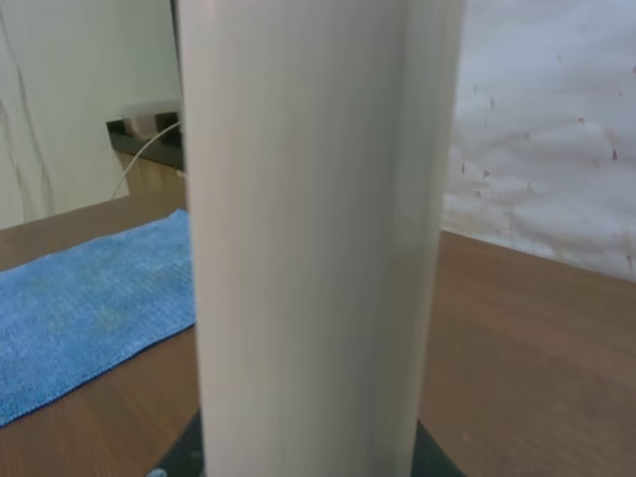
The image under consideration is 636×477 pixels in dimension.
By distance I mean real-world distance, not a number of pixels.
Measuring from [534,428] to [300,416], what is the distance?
0.26 meters

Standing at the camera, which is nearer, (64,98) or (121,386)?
(121,386)

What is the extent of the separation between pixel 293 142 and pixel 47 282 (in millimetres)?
538

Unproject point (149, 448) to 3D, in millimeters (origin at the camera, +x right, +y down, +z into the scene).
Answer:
(-108, 134, 270)

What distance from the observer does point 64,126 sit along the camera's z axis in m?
1.42

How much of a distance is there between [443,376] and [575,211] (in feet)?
0.77

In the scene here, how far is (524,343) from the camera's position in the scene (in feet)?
1.11

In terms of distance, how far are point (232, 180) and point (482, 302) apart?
0.38 m

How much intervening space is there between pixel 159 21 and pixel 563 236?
1.62 metres

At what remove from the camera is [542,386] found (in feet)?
0.98

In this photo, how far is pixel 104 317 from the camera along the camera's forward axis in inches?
16.10

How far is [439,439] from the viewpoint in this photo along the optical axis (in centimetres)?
26.4

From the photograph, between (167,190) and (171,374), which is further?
(167,190)

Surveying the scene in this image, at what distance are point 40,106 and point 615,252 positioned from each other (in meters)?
1.57

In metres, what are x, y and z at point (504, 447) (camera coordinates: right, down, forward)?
(0.109, 0.122, 0.256)

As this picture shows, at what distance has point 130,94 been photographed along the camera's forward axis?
156.1 centimetres

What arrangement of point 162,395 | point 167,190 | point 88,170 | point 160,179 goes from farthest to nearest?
point 88,170 → point 160,179 → point 167,190 → point 162,395

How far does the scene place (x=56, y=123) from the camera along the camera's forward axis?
55.26 inches

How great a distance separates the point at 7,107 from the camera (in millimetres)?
1299

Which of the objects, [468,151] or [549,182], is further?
[468,151]

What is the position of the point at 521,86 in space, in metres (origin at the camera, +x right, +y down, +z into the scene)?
(0.199, -0.149, 0.434)

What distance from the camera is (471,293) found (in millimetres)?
409

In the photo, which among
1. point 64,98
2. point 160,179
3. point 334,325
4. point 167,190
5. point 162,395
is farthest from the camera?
point 64,98
